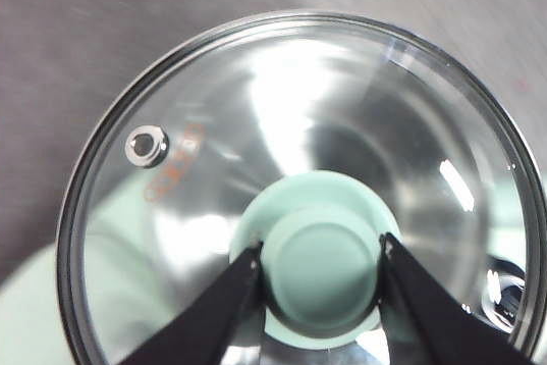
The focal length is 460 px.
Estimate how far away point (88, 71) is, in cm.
34.3
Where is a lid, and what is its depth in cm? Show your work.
Location: (320, 99)
Edges: (66, 197), (542, 197)
Size in the image = 542 - 66 = 476 px
Physical size ~ 15.8 cm
Depth = focal length * physical size / size in the image = 460 * 15.8 / 476 = 15.3 cm
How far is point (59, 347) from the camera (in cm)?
23.4
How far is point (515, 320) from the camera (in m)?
0.15
